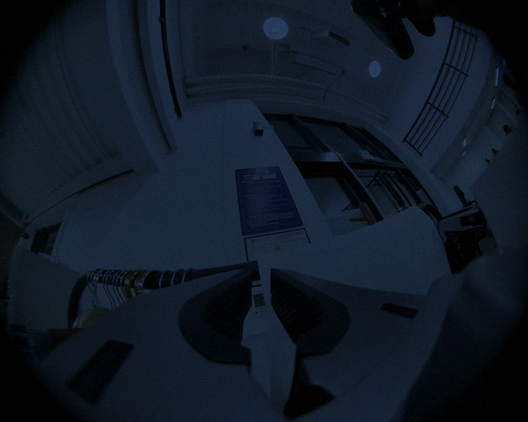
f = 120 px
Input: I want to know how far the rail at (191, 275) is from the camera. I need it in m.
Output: Approx. 0.13m
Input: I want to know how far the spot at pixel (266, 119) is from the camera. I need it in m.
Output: Approx. 2.50m
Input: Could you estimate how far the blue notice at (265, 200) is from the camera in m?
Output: Approx. 0.66m
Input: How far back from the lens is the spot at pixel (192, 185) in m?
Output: Approx. 0.69m
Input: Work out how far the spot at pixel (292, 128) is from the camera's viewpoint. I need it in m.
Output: Approx. 2.42m
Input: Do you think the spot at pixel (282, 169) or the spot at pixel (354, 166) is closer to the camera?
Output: The spot at pixel (282, 169)
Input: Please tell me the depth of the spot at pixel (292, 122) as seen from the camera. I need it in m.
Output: Approx. 2.44m
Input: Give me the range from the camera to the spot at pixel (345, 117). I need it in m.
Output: Approx. 2.64m
